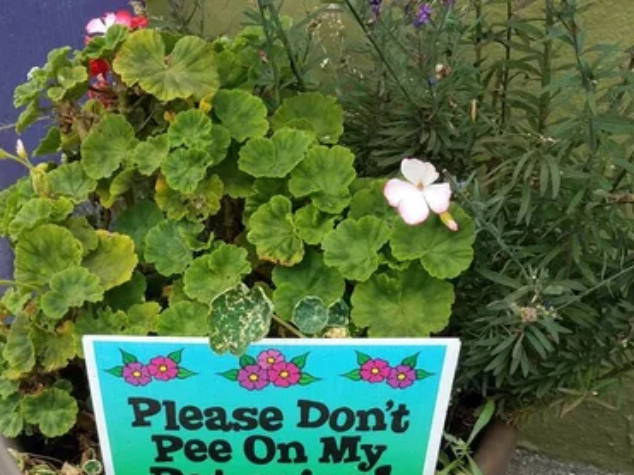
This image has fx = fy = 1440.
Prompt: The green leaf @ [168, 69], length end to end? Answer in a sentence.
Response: It comes to about 0.080 m.

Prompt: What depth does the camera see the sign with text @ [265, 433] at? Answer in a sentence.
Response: It's roughly 1.092 m from the lens.

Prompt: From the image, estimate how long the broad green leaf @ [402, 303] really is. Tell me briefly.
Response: Best guess, 0.075 m.

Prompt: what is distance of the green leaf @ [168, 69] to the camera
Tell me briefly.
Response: Roughly 1.125 m from the viewpoint.

